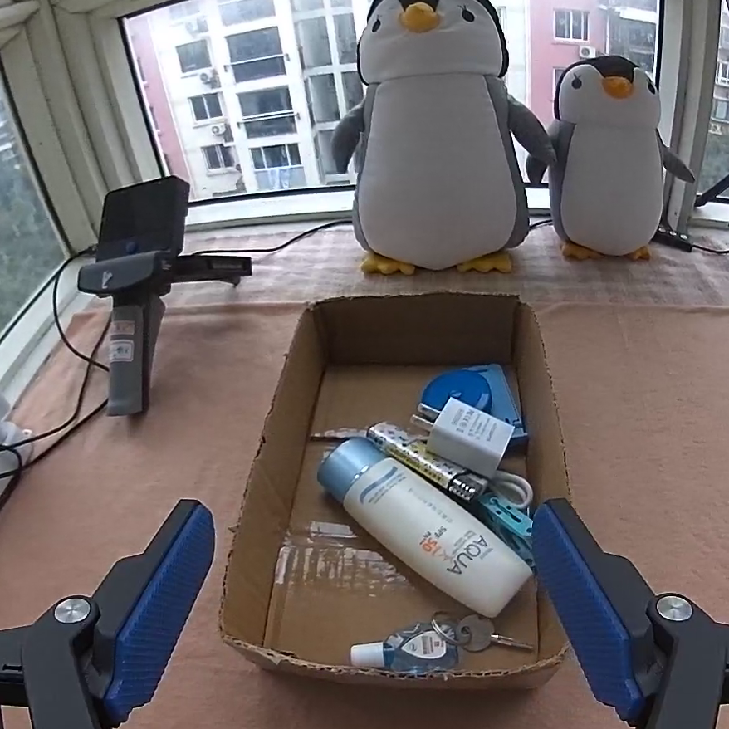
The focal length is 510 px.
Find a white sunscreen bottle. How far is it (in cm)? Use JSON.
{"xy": [426, 523], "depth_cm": 27.6}
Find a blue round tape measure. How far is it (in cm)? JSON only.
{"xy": [472, 390], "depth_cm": 35.4}
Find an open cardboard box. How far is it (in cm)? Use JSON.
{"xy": [251, 481], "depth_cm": 27.6}
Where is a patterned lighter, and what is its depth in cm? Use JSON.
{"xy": [426, 457], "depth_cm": 31.3}
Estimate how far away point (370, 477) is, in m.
0.30
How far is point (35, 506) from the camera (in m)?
0.35
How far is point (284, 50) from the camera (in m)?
0.51
